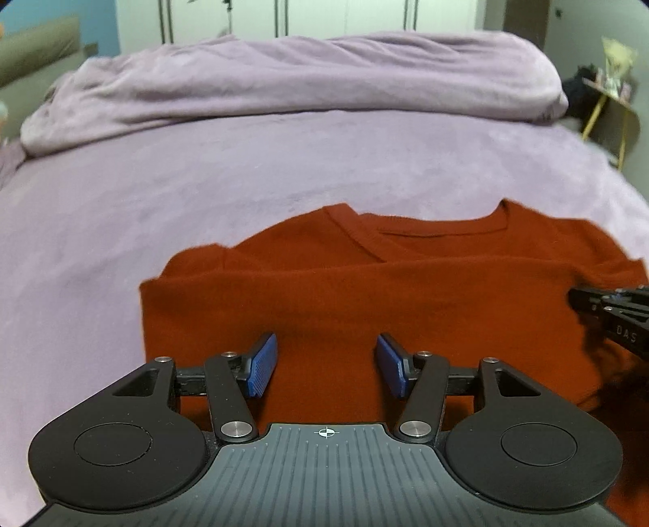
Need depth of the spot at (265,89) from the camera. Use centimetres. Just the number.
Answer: 47.3
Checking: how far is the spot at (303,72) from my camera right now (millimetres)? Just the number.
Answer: 480
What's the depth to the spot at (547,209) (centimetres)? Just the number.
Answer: 28.8
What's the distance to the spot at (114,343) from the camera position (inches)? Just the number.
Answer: 6.7
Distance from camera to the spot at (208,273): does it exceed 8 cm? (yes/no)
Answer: Yes
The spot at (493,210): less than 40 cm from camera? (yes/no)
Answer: Yes
